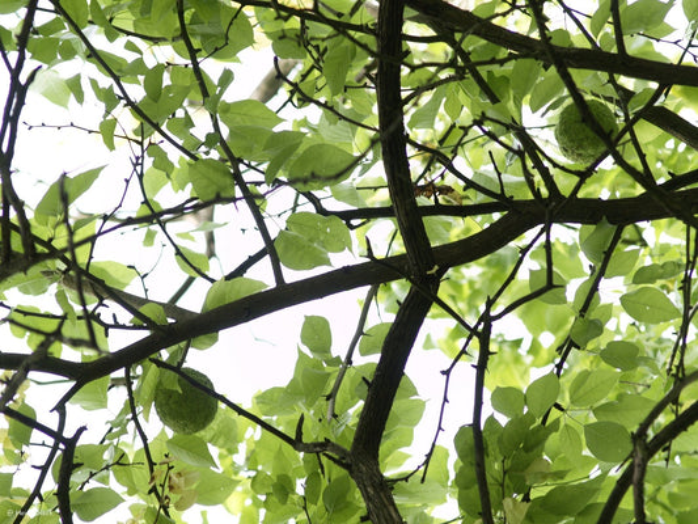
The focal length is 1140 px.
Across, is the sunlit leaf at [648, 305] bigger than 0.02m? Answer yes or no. Yes.
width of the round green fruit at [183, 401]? 0.11m.
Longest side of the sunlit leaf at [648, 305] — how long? 0.09m.
